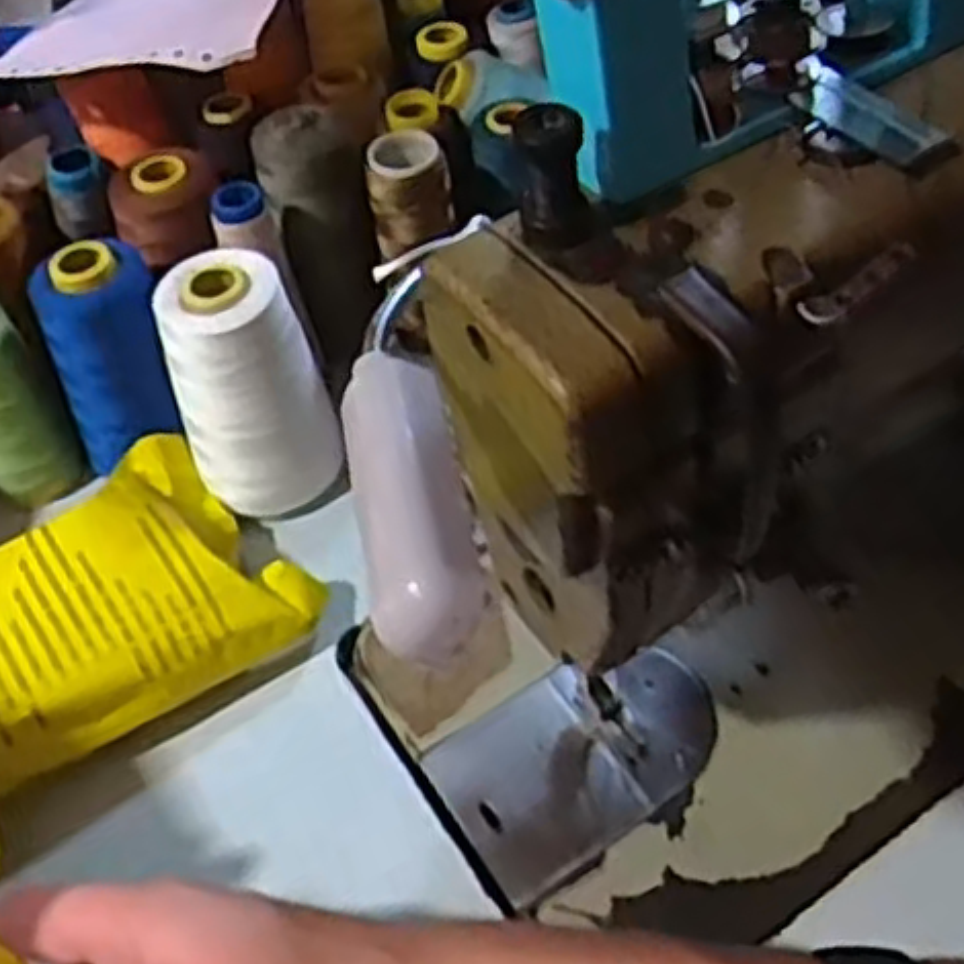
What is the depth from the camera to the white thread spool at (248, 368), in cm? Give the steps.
Opposite edges: (202, 252), (289, 516)
Physical span across the view ≈ 11.1 cm
Apparent span = sqrt((289 - 202)^2 + (516 - 252)^2) = 278 px
Focal length ≈ 1250 px
Depth = focal length * physical span / apparent span = 1250 * 11.1 / 278 = 49.9 cm
